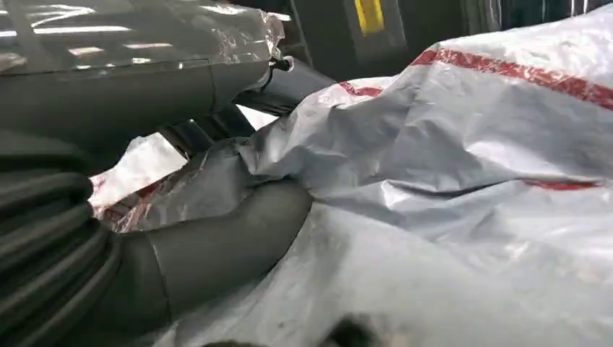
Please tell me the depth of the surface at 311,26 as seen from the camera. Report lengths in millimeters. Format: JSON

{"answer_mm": 296}

